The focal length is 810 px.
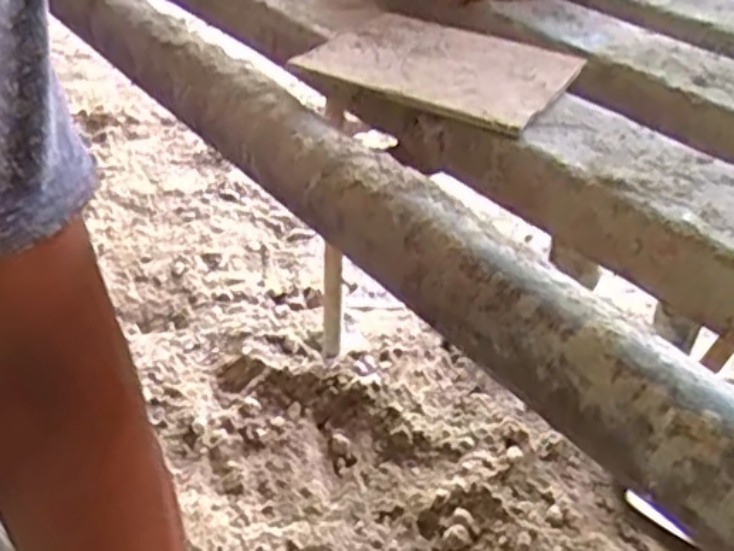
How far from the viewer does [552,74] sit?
376 millimetres

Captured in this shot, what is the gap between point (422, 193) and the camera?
29.9cm

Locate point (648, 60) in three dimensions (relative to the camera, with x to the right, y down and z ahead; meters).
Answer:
(0.140, -0.107, 0.404)

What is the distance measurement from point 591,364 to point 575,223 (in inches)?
3.68

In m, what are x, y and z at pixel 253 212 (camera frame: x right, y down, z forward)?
(-0.306, -0.170, 2.176)

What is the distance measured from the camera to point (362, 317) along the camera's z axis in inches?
70.83

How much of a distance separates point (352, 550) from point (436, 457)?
0.25 m

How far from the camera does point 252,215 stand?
2.17m

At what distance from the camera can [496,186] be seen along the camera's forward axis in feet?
1.11

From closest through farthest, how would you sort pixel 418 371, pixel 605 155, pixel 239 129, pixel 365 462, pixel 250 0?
pixel 605 155 < pixel 239 129 < pixel 250 0 < pixel 365 462 < pixel 418 371

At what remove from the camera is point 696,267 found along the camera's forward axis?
27.7 cm

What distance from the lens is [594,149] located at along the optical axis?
0.33 m

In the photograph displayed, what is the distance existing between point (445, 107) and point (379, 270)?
0.272 ft

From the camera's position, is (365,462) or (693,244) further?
(365,462)

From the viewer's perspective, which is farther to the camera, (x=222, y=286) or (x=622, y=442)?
(x=222, y=286)

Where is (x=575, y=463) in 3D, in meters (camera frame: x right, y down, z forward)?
(0.394, 0.355, 1.530)

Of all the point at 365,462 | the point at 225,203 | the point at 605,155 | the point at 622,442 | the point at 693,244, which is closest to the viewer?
the point at 622,442

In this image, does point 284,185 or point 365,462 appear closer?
point 284,185

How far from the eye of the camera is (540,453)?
155.1 cm

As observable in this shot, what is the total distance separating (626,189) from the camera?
300 mm

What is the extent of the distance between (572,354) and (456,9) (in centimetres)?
28.3

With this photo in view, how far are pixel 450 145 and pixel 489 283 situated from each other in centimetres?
10.9

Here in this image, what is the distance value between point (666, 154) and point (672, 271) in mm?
65
